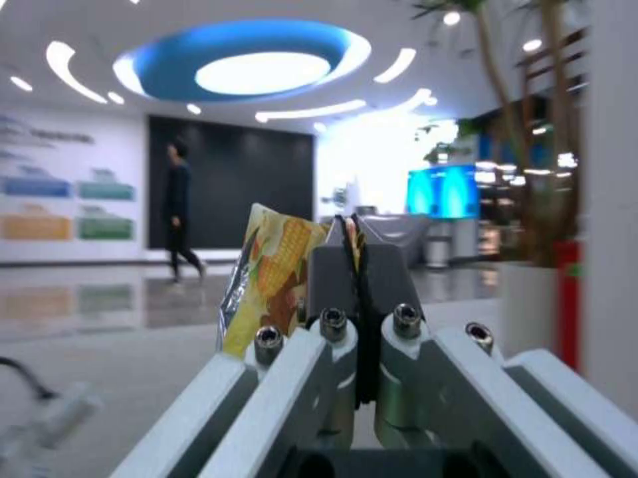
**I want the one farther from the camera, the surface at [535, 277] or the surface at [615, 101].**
The surface at [535, 277]

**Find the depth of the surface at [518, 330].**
5.0ft

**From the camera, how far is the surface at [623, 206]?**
3.3ft

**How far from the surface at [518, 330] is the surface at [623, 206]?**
2.2ft

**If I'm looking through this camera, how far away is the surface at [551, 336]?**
4.7ft

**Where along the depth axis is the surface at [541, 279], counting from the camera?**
4.8ft

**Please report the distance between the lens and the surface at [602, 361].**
3.4ft

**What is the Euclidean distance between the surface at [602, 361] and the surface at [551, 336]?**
1.4ft

